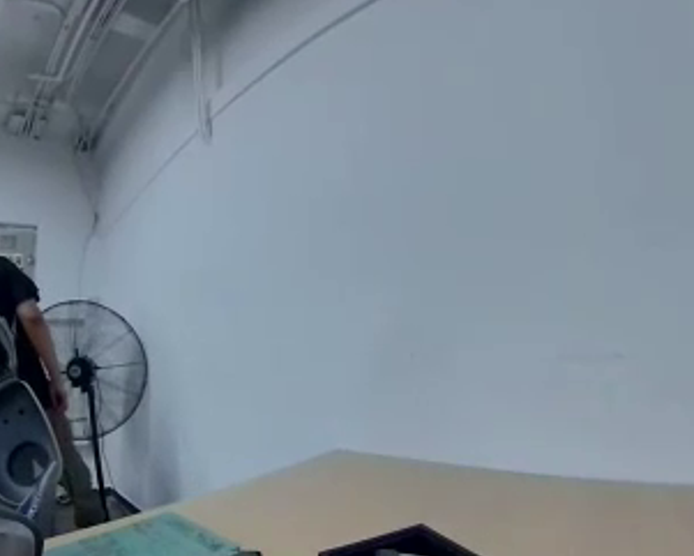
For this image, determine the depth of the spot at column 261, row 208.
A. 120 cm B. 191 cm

A

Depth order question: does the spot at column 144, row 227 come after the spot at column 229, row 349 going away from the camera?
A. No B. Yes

B

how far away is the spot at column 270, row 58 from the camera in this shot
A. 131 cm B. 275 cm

A

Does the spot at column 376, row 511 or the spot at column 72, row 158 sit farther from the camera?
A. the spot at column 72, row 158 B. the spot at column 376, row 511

A

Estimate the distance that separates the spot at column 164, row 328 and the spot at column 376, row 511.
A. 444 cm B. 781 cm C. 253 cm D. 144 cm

D

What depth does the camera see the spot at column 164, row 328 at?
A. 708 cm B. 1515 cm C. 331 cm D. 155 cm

D

